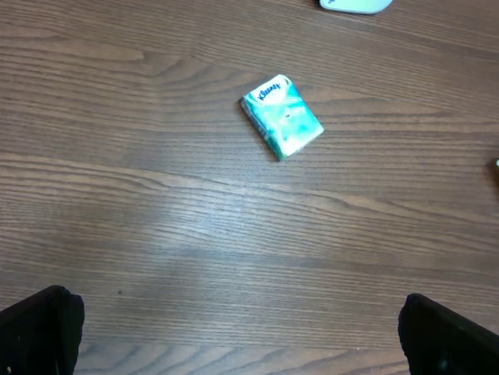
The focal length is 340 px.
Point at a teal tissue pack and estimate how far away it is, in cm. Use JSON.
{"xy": [286, 123], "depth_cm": 33.7}
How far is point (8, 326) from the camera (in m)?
0.071
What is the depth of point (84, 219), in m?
0.312
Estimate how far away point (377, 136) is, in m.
0.391
